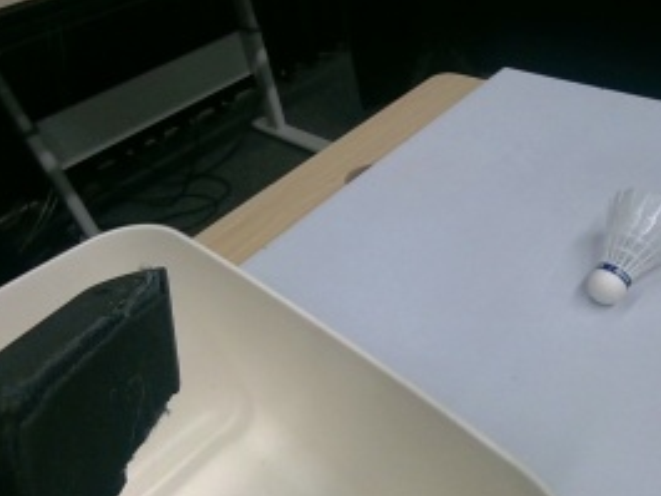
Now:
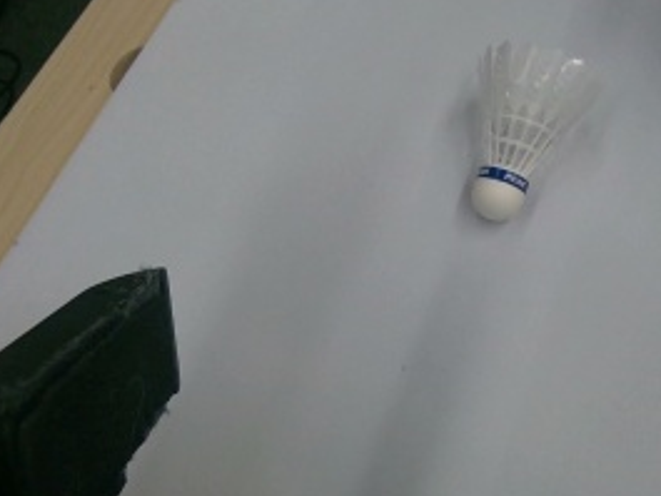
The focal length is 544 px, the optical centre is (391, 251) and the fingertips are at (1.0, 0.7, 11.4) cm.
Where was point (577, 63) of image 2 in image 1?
out of view
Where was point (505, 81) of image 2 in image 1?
[626, 210]
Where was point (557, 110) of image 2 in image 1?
[660, 236]
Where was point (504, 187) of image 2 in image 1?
[614, 278]
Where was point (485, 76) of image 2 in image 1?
[612, 209]
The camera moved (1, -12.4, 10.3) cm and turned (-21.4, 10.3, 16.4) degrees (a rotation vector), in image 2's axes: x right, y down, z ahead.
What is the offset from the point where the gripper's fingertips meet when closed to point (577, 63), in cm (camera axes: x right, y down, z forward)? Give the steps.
Match in image 1: out of view, so can't triangulate
Depth by eye ≈ 25.3 cm
Right of the camera = (x - centre x) × depth / focal length = (577 - 391) × 25.3 / 544 = 8.7 cm
Down from the camera = (y - centre y) × depth / focal length = (63 - 251) × 25.3 / 544 = -8.7 cm
Offset = (right, down, depth) - fingertips = (8.7, -8.7, 25.3) - (1.0, 0.7, 11.4) = (7.7, -9.4, 13.9) cm
Between the fingers? no
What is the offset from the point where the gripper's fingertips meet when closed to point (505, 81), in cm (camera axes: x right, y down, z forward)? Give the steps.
Match in image 1: (626, 210)
Lens distortion: small
Corrected for the turn = (626, 210) rotated by (21.4, -10.3, -16.4) degrees = (487, -58)
Disparity in y = -58 - 81 = -139 px
Pixels from centre = -58 - 251 = -309 px
Depth = (focal length × move down - pixels from centre × move ahead) / disparity = (544 × (-12.4) - (-309) × 10.3) / (-139) = (-6745.6 - (-3182.7)) / (-139) = -3562.9 / (-139) = 25.6 cm
Right of the camera = (x - centre x) × depth / focal length = (505 - 391) × 25.6 / 544 = 5.4 cm
Down from the camera = (y - centre y) × depth / focal length = (81 - 251) × 25.6 / 544 = -8.0 cm
Offset = (right, down, depth) - fingertips = (5.4, -8.0, 25.6) - (1.0, 0.7, 11.4) = (4.4, -8.7, 14.2) cm
Between the fingers? no
